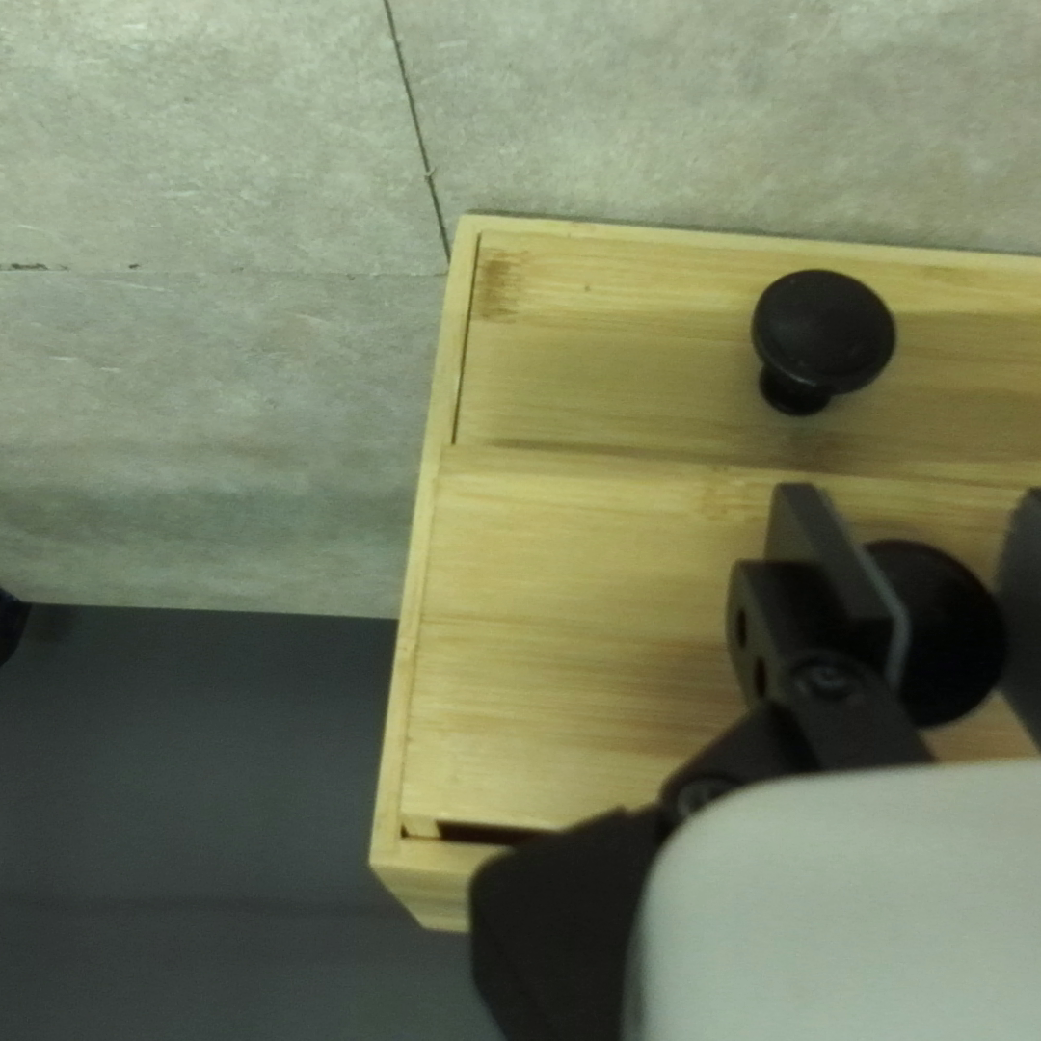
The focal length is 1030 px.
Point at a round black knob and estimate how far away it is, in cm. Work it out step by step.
Position in the image: (944, 635)
Edge pixels: (925, 545), (964, 715)
Span in pixels = √((964 − 925)² + (715 − 545)²) = 174 px
True span ≈ 2.8 cm
Depth = focal length × true span ÷ span in pixels = 1030 × 2.8 ÷ 174 = 16.6 cm
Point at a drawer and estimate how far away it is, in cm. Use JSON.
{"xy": [588, 635], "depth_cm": 18.7}
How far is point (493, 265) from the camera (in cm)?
25.4
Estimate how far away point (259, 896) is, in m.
0.580
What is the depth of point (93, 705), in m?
0.628
